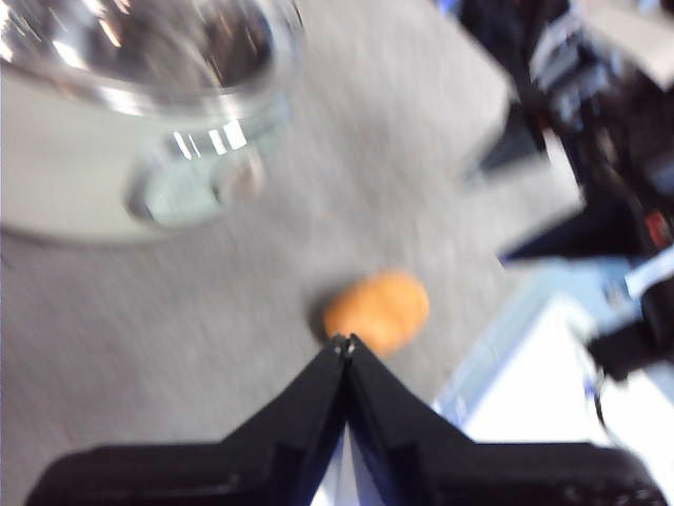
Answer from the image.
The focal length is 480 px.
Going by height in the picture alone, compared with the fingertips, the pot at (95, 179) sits higher.
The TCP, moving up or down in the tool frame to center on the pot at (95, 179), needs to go 2.0 cm up.
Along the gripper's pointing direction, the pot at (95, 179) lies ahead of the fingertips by 13.3 cm.
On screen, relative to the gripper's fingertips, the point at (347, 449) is lower.
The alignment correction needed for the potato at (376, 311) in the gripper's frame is 2.4 cm right and 9.7 cm down.
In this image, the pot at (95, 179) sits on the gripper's left.
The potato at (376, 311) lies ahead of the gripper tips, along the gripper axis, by 21.1 cm.
